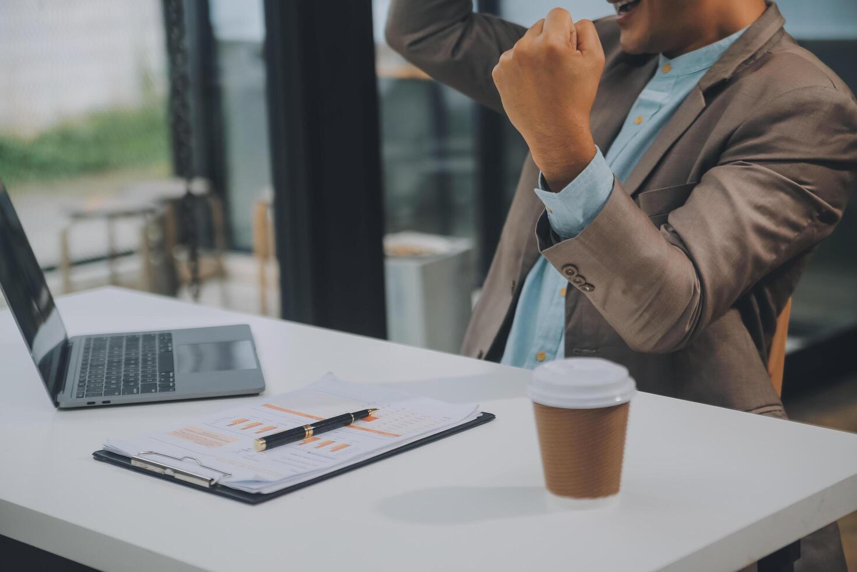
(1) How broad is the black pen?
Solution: For the black pen, the width is 0.01 m.
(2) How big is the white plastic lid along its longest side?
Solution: In the real world, the longest dimension of the white plastic lid is about 0.09 m.
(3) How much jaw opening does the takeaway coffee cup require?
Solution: The takeaway coffee cup measures 0.07 m across.
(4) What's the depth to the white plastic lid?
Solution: The camera sees the white plastic lid at a depth of 1.19 m.
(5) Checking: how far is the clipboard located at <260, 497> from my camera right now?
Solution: The camera depth at the clipboard located at <260, 497> is 1.27 m.
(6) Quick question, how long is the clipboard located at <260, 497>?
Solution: The maximum extent of the clipboard located at <260, 497> is roughly 0.36 m.
